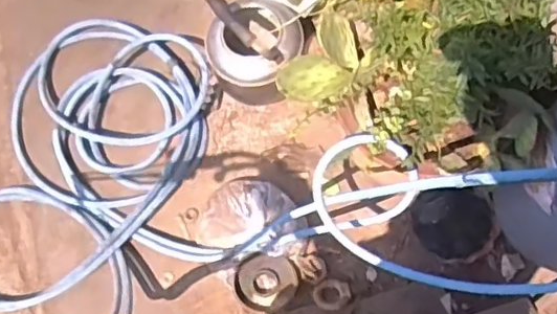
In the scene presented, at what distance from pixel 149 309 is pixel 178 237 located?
0.161 meters

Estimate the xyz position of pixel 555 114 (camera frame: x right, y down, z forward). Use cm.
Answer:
(43.1, -6.6, 98.9)

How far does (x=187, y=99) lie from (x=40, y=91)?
1.077 feet

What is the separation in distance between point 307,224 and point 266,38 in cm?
46.6

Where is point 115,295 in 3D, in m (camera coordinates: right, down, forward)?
(-0.322, 0.275, 1.275)

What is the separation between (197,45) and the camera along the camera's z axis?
4.793ft

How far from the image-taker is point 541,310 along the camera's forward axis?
51.27 inches

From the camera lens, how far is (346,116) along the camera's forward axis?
1.170m

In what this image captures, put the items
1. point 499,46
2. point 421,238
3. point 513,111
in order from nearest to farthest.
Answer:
1. point 499,46
2. point 513,111
3. point 421,238

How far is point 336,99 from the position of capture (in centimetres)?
113.1

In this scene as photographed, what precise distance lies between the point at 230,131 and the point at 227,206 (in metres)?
0.185

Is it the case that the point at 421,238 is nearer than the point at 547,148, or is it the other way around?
the point at 547,148

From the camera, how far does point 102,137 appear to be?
144.4 cm

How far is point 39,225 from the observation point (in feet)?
4.621

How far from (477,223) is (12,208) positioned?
100.4 cm

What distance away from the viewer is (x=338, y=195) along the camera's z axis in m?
1.354

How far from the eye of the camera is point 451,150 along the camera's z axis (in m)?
1.175

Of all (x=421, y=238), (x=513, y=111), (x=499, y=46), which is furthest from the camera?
(x=421, y=238)

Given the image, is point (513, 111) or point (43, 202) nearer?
point (513, 111)

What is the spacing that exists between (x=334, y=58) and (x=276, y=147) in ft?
1.207

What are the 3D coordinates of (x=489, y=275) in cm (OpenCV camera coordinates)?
(44.1, 24.8, 132.2)

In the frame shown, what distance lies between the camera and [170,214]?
1.398 m
